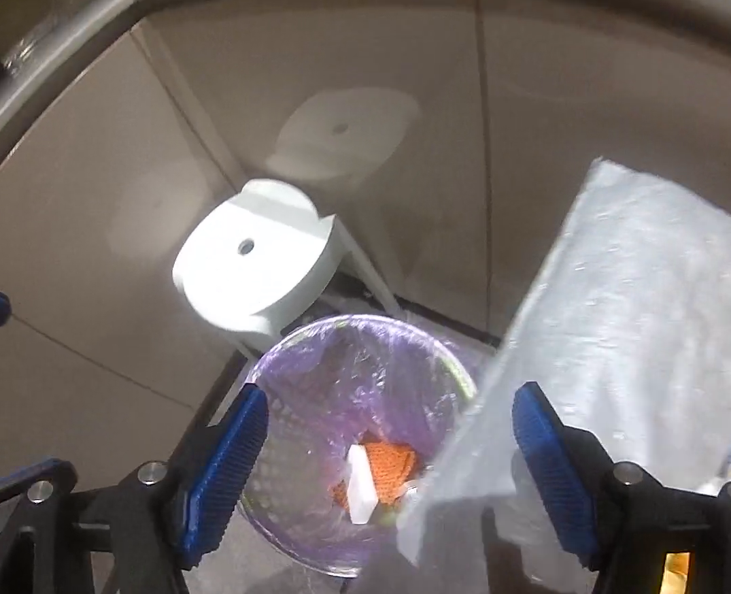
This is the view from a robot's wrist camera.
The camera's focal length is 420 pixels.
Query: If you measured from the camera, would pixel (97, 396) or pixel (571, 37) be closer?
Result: Should be pixel (571, 37).
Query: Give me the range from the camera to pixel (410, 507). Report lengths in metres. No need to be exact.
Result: Close to 0.22 m.
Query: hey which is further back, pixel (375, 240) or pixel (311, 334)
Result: Pixel (375, 240) is the farther one.
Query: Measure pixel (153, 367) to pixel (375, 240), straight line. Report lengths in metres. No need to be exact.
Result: Looks like 0.54 m.
